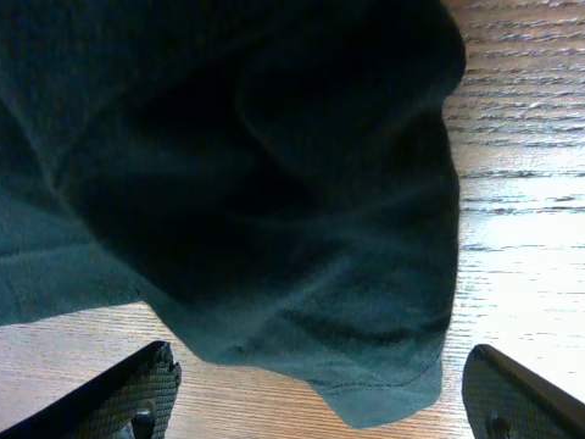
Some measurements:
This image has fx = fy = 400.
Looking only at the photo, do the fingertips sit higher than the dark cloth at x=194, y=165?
No.
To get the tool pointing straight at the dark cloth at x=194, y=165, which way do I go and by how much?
2.5 cm left and 4.7 cm up in the gripper frame.
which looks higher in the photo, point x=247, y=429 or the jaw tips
In the photo, the jaw tips appear higher than point x=247, y=429.
